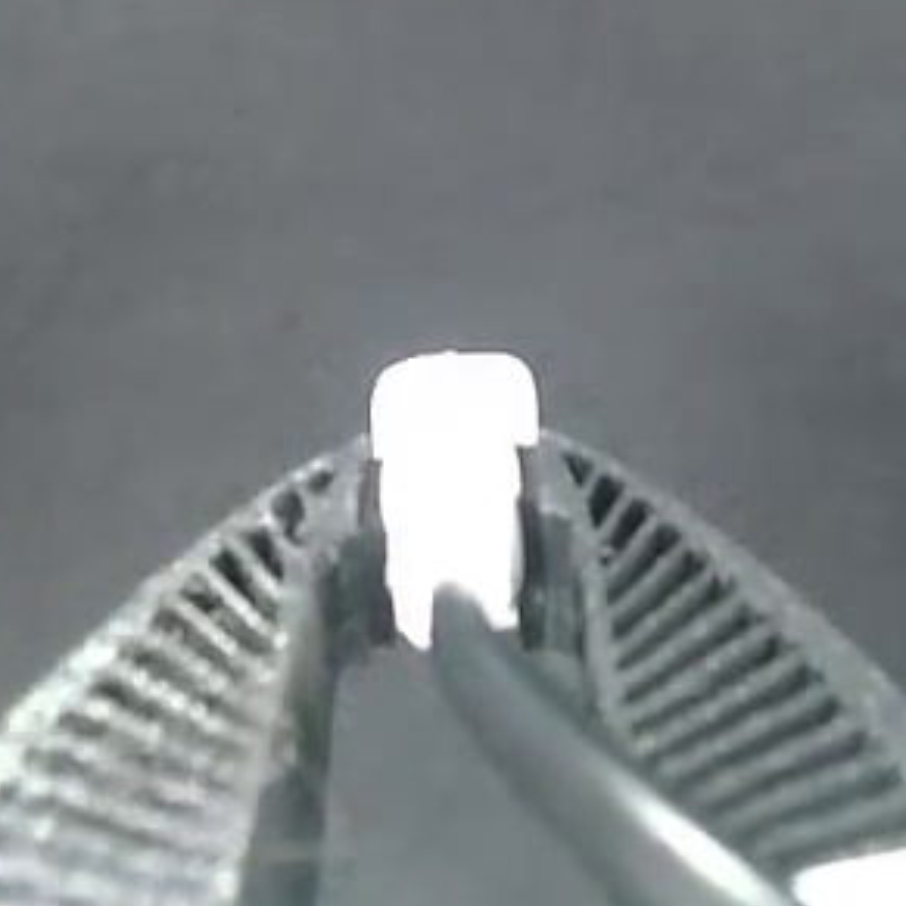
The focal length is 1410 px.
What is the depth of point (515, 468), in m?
0.126
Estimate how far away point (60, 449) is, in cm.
22.7
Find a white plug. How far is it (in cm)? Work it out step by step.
Position in the image: (453, 428)
Edges: (378, 499), (518, 499)
Span in the image = 518 - 378 = 140 px
Physical span ~ 1.2 cm
Distance from the camera = focal length * physical span / span in the image = 1410 * 1.2 / 140 = 12.1 cm
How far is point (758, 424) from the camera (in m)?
0.233
